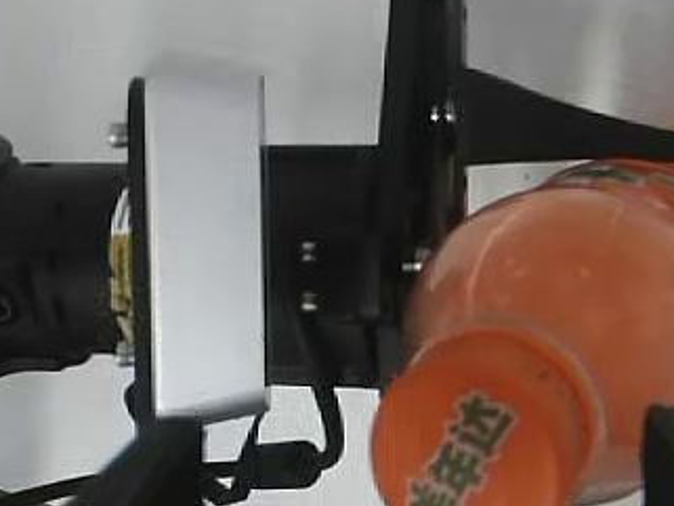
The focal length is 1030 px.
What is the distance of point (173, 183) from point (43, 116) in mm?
313

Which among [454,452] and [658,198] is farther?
[658,198]

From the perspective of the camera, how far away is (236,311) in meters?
0.198

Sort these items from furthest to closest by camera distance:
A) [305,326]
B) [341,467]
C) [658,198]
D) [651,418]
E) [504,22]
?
[341,467]
[504,22]
[305,326]
[658,198]
[651,418]

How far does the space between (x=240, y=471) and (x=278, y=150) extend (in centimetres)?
10.9

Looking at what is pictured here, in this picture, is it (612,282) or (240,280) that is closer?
(612,282)

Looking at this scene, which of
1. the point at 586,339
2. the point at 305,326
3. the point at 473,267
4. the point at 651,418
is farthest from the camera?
the point at 305,326

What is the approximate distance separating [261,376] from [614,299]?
0.232ft

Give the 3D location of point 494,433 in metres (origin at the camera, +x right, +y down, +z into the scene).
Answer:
(0.021, 0.024, 0.136)

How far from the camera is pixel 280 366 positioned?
26.1 cm

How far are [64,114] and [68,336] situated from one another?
0.217 meters

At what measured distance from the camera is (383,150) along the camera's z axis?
0.835 feet

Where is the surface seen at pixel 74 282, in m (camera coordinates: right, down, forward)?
(-0.068, 0.008, 0.278)

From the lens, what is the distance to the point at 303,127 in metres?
0.422

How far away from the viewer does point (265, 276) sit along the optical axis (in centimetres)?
19.9

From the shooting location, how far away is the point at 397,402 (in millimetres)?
142

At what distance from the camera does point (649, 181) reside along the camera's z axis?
0.740 ft

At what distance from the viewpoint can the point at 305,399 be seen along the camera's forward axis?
43.8 centimetres

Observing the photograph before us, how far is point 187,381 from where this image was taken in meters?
0.199

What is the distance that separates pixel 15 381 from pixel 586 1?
334 mm

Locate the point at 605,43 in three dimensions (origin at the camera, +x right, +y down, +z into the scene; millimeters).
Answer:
(94, -74, 356)

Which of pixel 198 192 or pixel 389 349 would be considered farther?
pixel 389 349

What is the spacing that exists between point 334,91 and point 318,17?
0.095 feet
